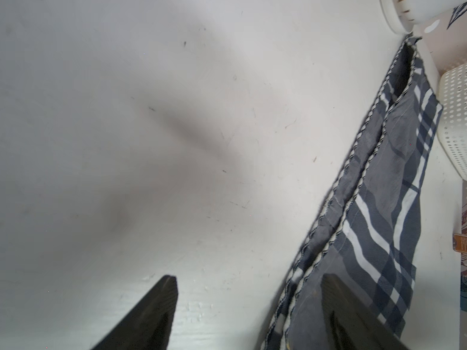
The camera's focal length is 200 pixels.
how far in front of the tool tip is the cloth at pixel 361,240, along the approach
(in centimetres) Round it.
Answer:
12
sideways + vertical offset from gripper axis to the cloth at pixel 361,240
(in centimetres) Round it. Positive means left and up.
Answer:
(-14, -9)
